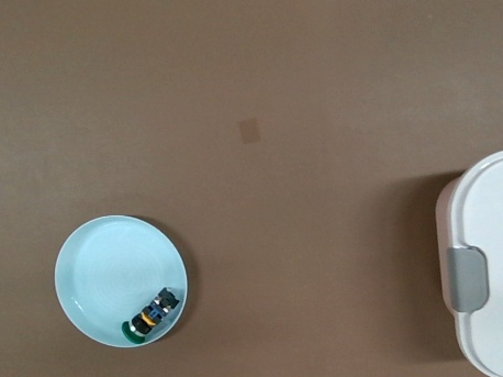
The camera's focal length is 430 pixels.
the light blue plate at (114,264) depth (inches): 23
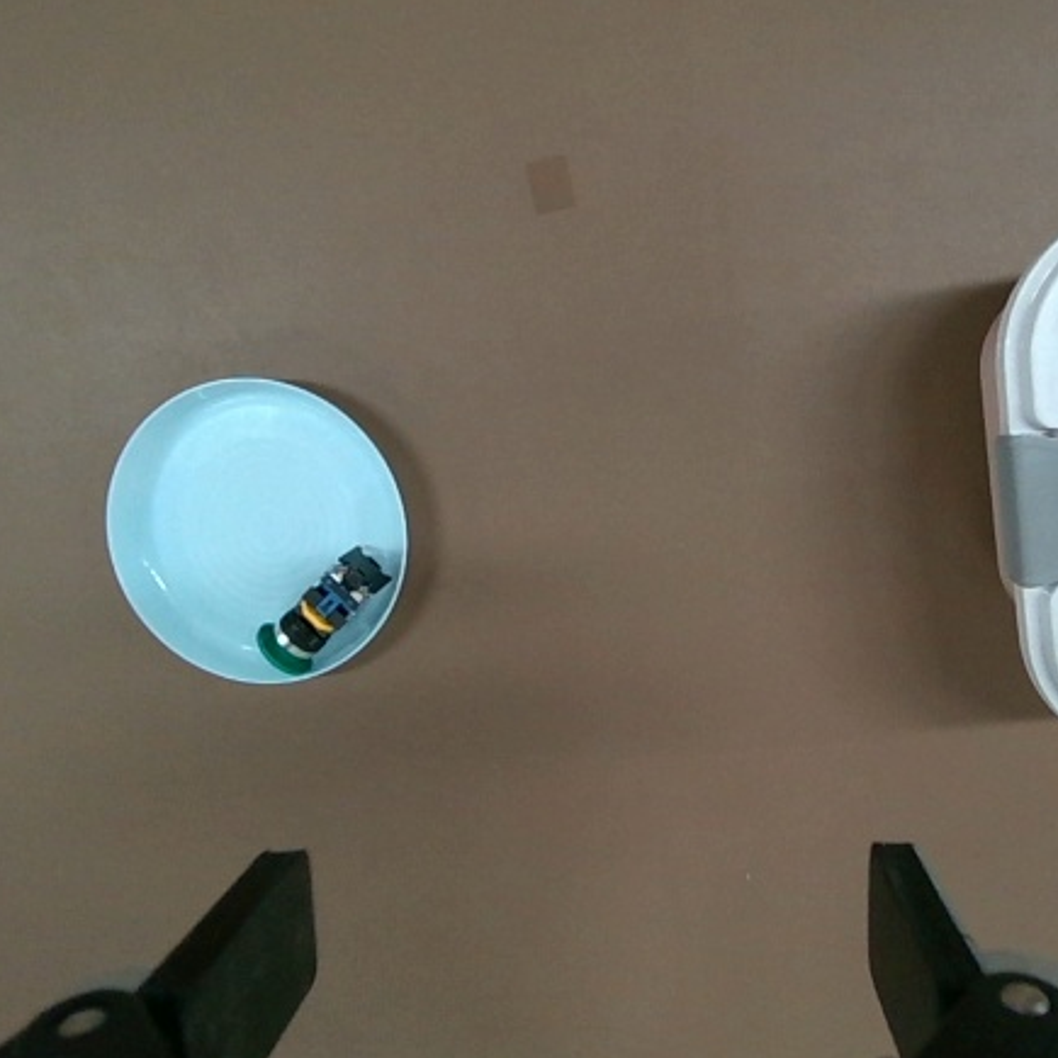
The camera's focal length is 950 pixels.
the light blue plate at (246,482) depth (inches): 22
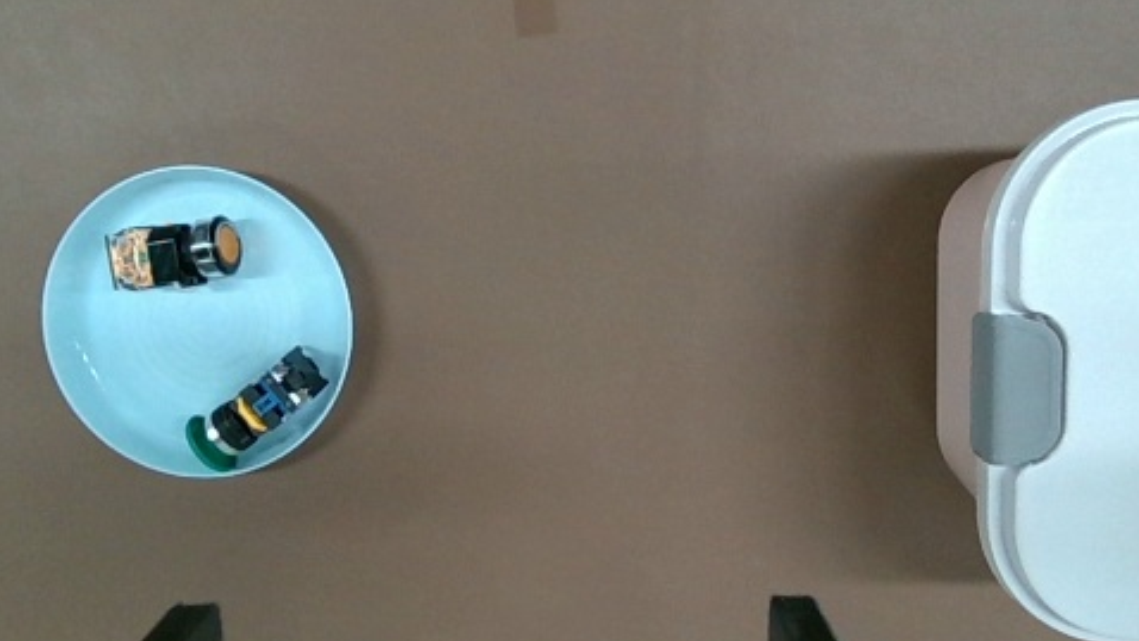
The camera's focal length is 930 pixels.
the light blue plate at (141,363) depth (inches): 22
